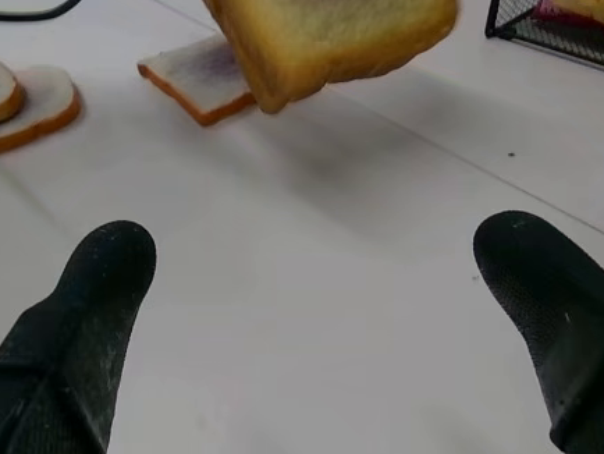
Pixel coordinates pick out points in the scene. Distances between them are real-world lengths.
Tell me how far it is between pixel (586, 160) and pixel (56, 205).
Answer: 333 millimeters
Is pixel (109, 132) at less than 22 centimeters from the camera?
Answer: no
